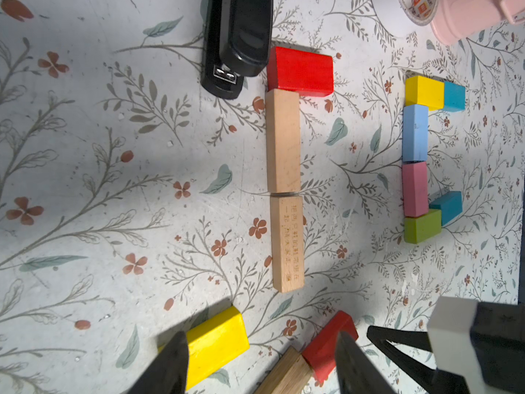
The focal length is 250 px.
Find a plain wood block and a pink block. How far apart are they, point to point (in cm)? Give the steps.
Plain wood block: pixel (281, 101), depth ~ 19.1 cm
Pink block: pixel (413, 170), depth ~ 28.9 cm
Difference across the image ~ 16.7 cm
Depth difference = 28.9 - 19.1 = 9.8 cm
Straight-line distance = sqrt(difference across the image**2 + depth difference**2) = sqrt(16.7**2 + 9.8**2) = 19.4 cm
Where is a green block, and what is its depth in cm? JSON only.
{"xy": [423, 227], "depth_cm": 30.6}
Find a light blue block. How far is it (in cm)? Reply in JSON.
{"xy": [413, 112], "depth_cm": 28.3}
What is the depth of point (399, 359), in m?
0.215
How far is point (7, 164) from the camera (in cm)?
12.6
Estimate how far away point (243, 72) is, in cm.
15.0
